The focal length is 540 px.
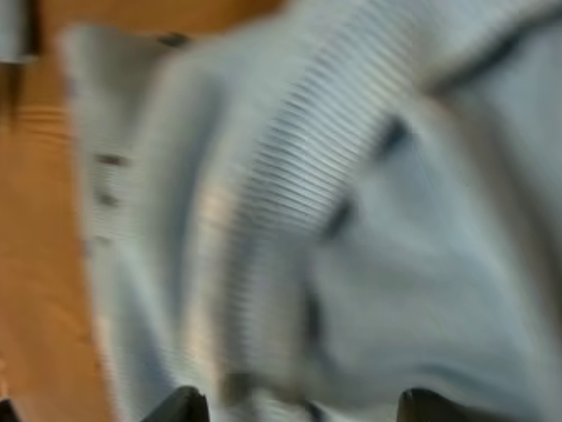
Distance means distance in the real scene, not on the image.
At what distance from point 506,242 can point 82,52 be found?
10.8 centimetres

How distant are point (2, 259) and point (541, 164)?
672 mm

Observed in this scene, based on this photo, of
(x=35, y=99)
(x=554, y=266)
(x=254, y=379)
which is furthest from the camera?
(x=35, y=99)

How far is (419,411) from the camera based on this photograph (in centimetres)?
8.1

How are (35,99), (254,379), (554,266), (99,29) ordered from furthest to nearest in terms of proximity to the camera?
1. (35,99)
2. (99,29)
3. (254,379)
4. (554,266)

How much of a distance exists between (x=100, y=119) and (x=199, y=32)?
93 mm

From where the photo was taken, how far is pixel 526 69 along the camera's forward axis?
3.64 inches

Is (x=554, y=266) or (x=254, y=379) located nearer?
(x=554, y=266)

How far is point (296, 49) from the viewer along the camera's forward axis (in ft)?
0.32

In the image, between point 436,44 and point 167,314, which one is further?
point 167,314

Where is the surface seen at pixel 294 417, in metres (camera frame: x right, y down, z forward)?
(0.003, 0.042, 0.109)

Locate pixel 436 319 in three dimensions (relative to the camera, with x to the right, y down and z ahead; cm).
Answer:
(2.8, 1.9, 9.6)

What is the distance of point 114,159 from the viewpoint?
0.13 m

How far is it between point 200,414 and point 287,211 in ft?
0.13

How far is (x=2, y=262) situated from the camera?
0.65 metres

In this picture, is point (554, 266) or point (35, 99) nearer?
point (554, 266)

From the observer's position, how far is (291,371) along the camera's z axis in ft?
0.36

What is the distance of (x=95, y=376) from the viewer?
396mm

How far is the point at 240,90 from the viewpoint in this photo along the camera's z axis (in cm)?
10.6

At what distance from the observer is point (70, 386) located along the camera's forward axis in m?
0.46

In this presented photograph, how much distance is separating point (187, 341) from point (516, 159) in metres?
0.07

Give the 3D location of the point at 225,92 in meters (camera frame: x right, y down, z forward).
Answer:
(-0.011, -0.024, 0.111)

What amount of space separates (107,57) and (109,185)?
0.03 metres
